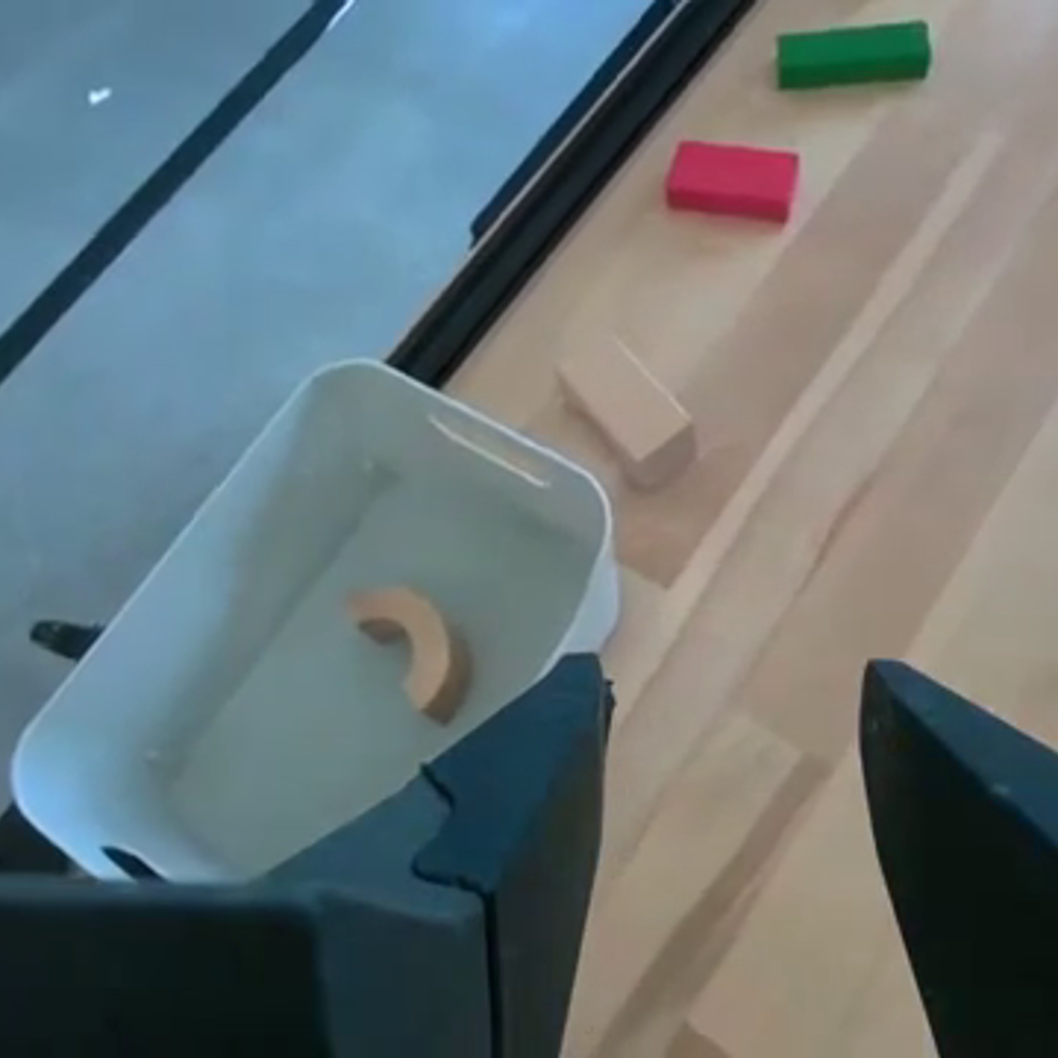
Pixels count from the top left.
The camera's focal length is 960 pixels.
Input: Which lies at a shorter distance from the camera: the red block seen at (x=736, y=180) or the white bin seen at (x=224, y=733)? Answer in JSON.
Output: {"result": "white bin"}
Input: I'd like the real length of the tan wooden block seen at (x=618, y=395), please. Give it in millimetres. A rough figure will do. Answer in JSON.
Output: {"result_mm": 66}
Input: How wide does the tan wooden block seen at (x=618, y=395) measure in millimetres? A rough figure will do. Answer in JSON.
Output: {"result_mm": 33}
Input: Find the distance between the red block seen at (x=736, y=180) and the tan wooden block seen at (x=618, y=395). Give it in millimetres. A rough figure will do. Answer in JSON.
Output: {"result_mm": 136}
